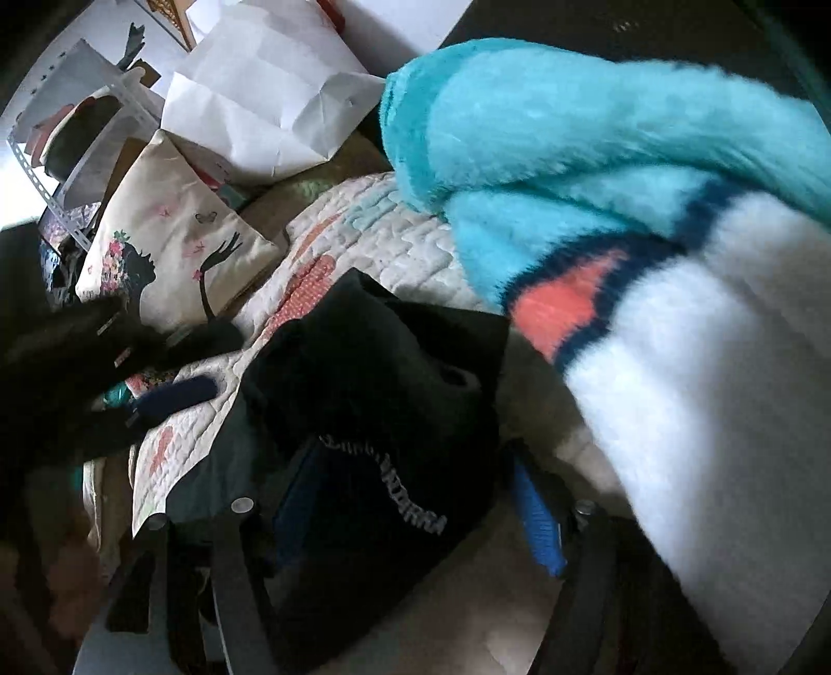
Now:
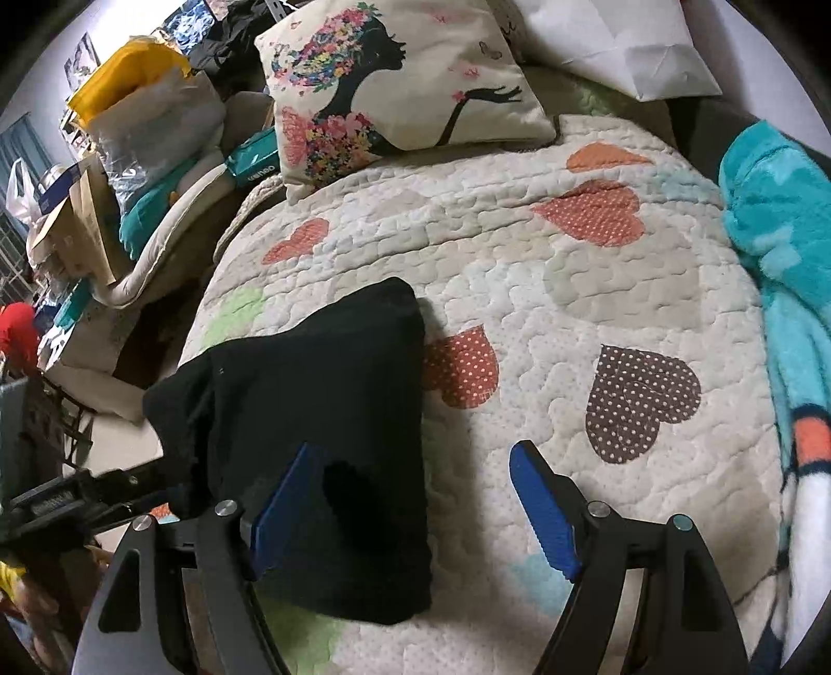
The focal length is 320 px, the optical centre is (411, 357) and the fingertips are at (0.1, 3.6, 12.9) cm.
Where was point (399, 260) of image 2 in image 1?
[210, 429]
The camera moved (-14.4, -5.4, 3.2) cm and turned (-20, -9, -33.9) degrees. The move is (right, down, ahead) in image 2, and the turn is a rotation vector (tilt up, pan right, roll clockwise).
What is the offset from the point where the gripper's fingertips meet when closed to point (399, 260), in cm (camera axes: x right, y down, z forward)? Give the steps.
Match in image 1: (210, 429)
Lens distortion: too large to triangulate
Estimated depth ≈ 27.4 cm
Right of the camera ≈ -1.0 cm
Down from the camera ≈ -8.6 cm
Offset = (right, down, depth) - fingertips = (-1.0, -8.6, 27.4) - (0.1, 3.6, 12.9) = (-1.1, -12.2, 14.5) cm
Between the fingers? no
